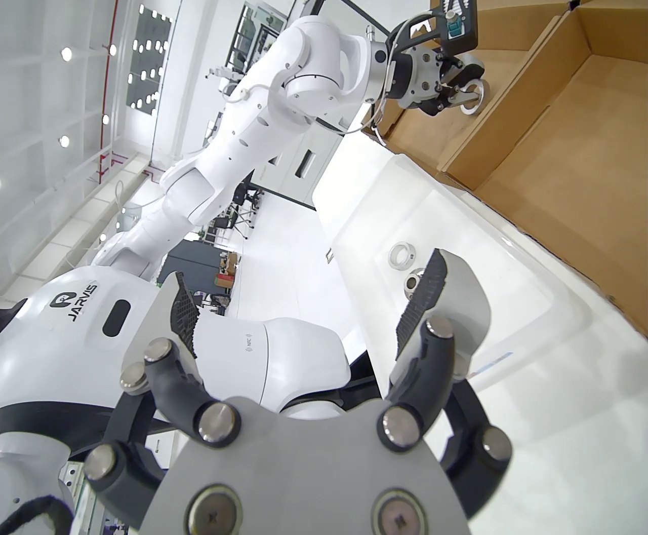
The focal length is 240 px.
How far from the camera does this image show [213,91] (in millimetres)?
5434

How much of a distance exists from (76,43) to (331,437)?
6494mm

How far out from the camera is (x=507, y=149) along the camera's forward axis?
11.76 inches

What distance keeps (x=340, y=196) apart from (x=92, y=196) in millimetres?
6748

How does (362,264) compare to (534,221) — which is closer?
(534,221)

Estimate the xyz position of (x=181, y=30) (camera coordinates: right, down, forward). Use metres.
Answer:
(-2.656, -4.678, 4.716)

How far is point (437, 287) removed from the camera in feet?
0.28

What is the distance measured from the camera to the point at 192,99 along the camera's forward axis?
5.44 metres

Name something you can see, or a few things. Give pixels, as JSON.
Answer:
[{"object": "ring", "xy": [403, 253]}]

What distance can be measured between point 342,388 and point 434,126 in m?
0.57

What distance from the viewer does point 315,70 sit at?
0.30 meters

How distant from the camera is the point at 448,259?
89 mm

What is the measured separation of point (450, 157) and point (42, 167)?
6.27 m

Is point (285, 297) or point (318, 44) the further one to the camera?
point (285, 297)

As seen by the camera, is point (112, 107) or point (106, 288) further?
point (112, 107)

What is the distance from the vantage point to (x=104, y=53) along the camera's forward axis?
4.36 metres

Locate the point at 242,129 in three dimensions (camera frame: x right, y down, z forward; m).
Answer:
(-0.102, -0.186, 0.352)

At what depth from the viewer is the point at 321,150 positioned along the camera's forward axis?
102.2 centimetres
